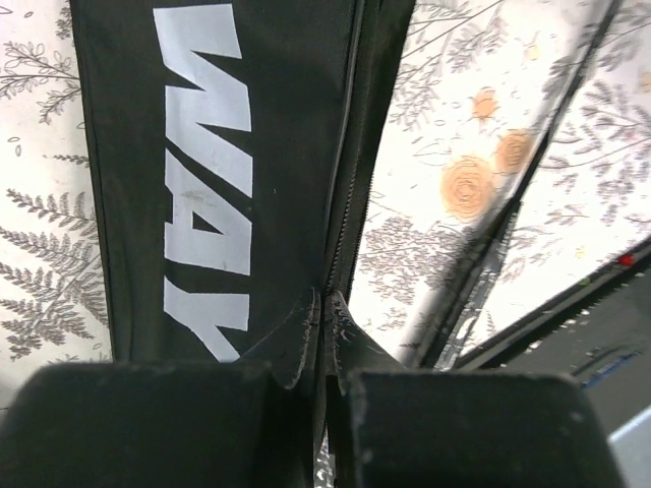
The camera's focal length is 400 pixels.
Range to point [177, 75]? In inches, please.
About 7.7in.
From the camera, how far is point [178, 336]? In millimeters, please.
About 216mm.
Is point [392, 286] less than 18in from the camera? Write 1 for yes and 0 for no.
1
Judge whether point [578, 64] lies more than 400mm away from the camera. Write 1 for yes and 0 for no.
0
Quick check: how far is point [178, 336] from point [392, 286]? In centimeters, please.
About 13.3cm.
